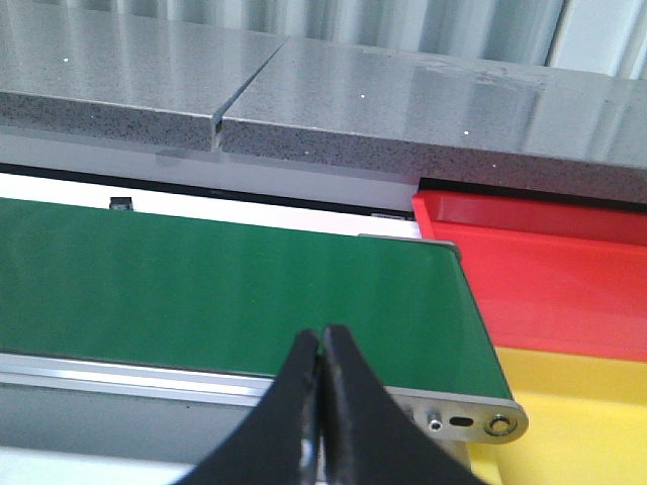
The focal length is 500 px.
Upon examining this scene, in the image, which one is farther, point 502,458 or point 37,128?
point 37,128

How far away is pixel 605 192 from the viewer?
20.55 inches

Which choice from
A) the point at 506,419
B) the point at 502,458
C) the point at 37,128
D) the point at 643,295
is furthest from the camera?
the point at 37,128

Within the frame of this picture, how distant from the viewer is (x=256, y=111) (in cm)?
54.0

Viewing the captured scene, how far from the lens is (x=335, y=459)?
0.08 meters

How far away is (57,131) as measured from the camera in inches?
20.45

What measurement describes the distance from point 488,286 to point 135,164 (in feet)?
1.29

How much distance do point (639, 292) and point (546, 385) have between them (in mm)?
202

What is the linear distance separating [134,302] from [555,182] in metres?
0.43

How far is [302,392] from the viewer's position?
85mm

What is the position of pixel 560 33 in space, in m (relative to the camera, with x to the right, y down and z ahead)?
(0.482, -0.395, 1.009)

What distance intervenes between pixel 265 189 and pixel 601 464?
15.58 inches

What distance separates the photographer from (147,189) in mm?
571

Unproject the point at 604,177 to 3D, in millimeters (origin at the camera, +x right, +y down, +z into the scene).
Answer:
(290, -55, 514)

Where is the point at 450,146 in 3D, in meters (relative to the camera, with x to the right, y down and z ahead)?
(0.132, -0.086, 0.508)

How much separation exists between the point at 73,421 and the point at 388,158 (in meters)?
0.37

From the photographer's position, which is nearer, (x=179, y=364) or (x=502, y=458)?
(x=179, y=364)

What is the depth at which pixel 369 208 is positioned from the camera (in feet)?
1.86

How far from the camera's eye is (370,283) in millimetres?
324

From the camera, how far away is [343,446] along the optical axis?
0.07m

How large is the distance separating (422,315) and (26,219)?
275mm

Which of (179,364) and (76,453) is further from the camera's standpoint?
(76,453)

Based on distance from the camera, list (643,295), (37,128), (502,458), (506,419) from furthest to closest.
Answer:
(37,128) > (643,295) > (502,458) > (506,419)
